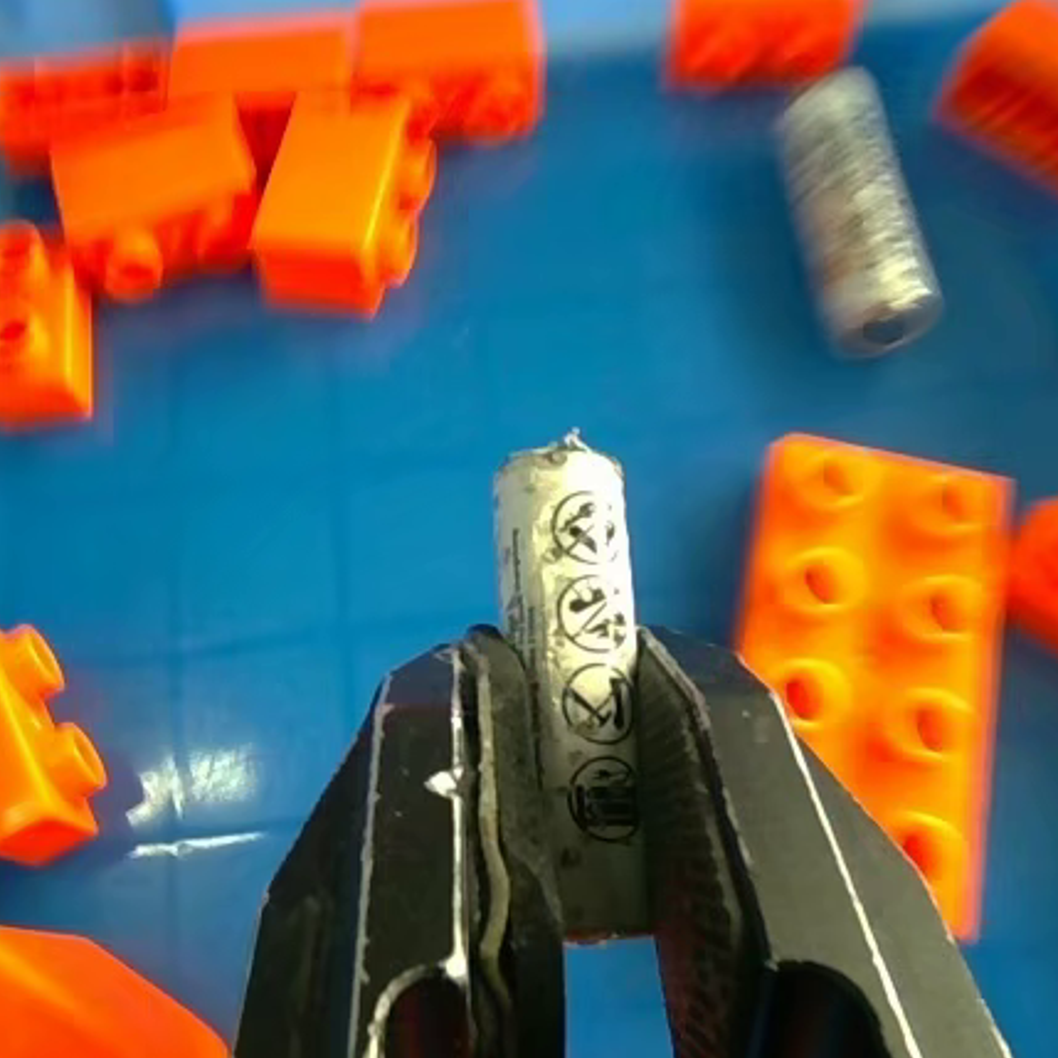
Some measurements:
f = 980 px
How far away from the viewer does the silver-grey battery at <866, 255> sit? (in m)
Roughly 0.145 m from the viewpoint.
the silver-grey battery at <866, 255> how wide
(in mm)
Approximately 17 mm.
